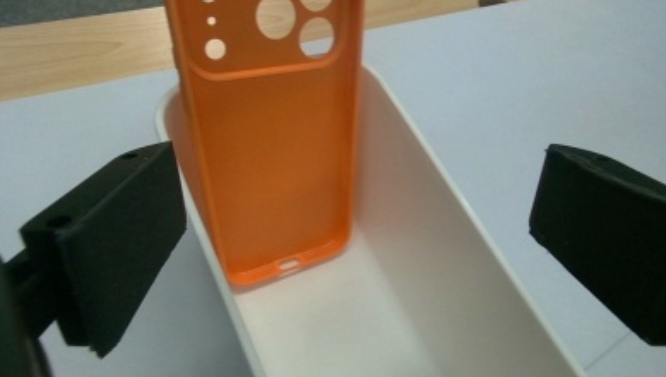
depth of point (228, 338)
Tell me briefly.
Approximately 18.7 centimetres.
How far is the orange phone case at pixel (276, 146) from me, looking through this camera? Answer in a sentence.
The camera is 17.0 centimetres from the orange phone case at pixel (276, 146).
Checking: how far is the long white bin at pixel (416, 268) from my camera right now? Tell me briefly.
18.4 centimetres.
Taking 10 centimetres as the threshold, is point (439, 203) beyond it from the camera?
Yes
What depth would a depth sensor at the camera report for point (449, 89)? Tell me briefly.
Somewhere near 31.5 centimetres.
